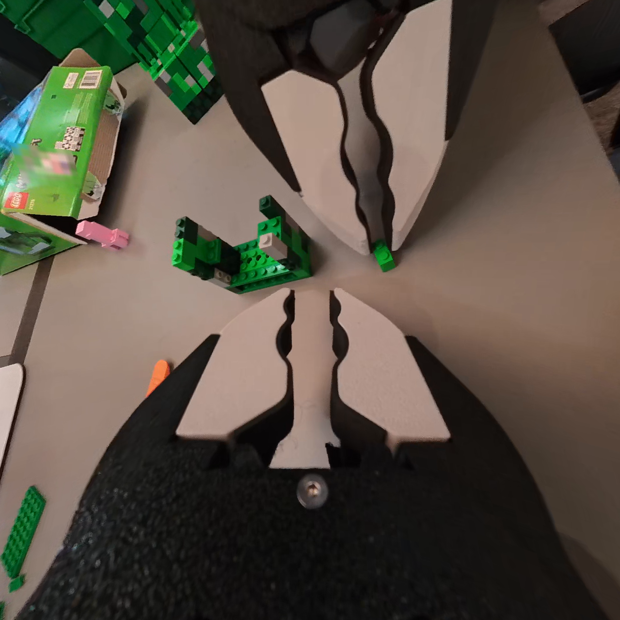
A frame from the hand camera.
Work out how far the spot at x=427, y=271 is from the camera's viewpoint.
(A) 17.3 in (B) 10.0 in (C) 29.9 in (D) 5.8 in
(D) 5.8 in

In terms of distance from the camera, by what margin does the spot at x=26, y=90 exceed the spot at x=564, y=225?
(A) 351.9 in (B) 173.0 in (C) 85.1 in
(C) 85.1 in

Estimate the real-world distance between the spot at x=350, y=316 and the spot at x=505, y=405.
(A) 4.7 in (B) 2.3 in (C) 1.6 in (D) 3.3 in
(D) 3.3 in

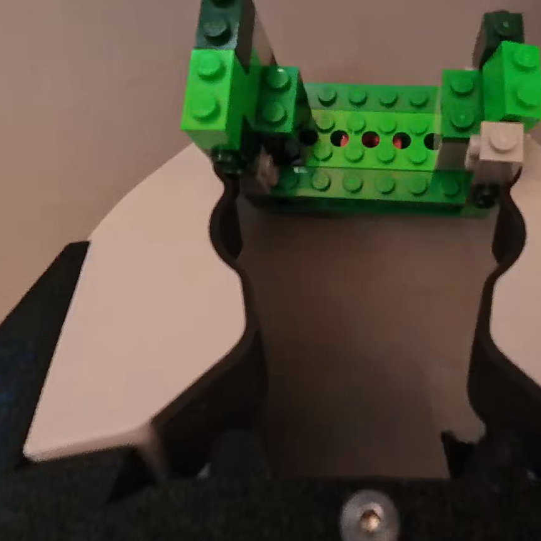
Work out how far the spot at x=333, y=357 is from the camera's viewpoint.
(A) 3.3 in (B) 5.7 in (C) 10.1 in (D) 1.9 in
(B) 5.7 in

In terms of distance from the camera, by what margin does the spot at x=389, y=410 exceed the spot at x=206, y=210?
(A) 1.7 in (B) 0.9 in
(A) 1.7 in

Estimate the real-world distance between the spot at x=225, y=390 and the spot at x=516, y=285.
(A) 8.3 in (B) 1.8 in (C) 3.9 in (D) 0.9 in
(B) 1.8 in

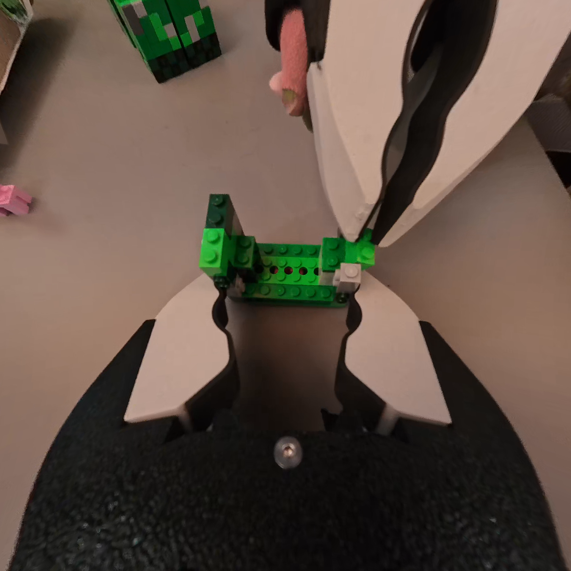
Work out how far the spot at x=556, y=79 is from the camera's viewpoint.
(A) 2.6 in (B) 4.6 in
(A) 2.6 in

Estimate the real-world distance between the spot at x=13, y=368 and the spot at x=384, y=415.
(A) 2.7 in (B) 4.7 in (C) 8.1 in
(C) 8.1 in

